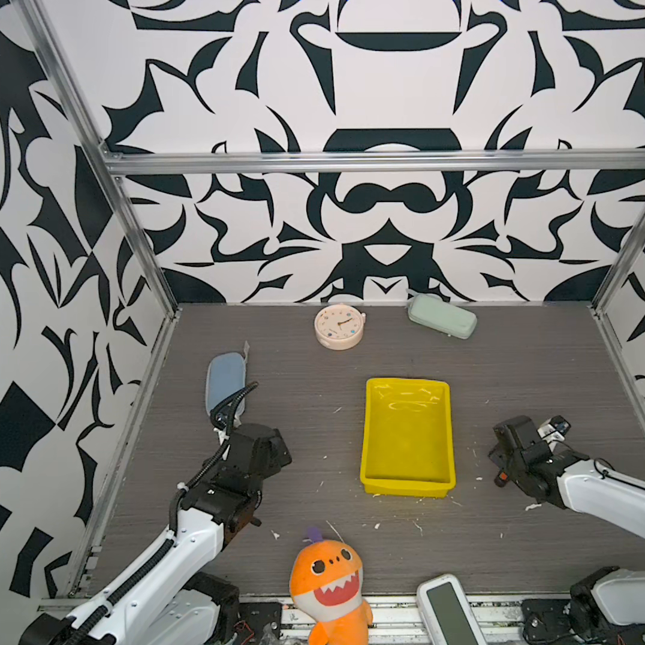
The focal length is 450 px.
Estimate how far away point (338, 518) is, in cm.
87.4
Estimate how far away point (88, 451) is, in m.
0.925
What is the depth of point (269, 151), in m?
0.956
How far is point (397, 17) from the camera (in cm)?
77.3
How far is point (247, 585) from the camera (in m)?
0.811
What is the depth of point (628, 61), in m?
0.828
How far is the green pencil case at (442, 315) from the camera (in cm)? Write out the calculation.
Edge pixels: (407, 301), (476, 329)
Real size ≈ 19.8 cm
Size in pixels = √((476 − 407)² + (329 − 301)²) = 74 px
Distance from the camera = focal length × real size ÷ size in pixels = 450 × 19.8 ÷ 74 = 120.4 cm
